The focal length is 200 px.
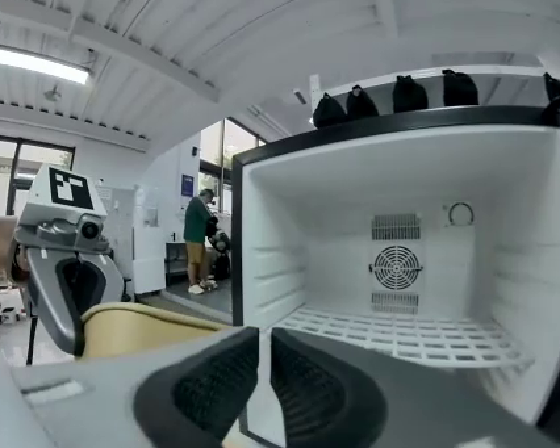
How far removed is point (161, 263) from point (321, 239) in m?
3.17

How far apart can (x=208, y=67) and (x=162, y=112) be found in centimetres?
107.4

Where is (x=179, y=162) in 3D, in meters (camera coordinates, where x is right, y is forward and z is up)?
(-1.985, 3.561, 1.244)

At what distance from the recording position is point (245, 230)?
260 mm

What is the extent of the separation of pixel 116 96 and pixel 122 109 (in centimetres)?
29.7

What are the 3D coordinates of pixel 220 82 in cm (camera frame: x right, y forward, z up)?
(-64.9, 189.5, 160.7)

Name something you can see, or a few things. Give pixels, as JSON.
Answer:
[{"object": "white wire shelf", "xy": [408, 336]}]

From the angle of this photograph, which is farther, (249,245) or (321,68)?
(321,68)

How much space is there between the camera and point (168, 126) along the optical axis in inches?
101.76

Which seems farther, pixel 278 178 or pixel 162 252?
pixel 162 252

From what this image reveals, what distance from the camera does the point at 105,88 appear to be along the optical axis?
5.158 feet

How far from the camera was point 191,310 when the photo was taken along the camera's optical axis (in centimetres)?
219.4

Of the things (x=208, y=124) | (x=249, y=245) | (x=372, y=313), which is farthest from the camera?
(x=208, y=124)

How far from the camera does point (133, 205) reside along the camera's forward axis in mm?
2494

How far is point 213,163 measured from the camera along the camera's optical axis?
14.354 feet

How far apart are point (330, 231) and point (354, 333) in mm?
200

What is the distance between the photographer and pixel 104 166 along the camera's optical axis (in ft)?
7.86

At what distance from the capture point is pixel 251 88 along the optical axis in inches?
74.71
